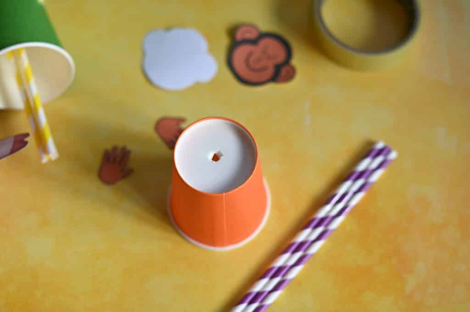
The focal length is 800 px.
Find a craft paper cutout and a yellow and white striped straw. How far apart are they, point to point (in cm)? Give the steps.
Craft paper cutout: pixel (177, 58), depth ≈ 65.9 cm
Yellow and white striped straw: pixel (35, 105), depth ≈ 58.8 cm
Difference in the image plane ≈ 10.8 cm
Depth difference = 65.9 − 58.8 = 7.1 cm
Total distance = √(difference in the image plane² + depth difference²) = √(10.8² + 7.1²) = 12.9 cm
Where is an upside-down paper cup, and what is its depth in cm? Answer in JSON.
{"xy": [217, 184], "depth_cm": 54.2}
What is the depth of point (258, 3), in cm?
69.1
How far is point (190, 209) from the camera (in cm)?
56.0
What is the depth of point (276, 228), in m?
0.601
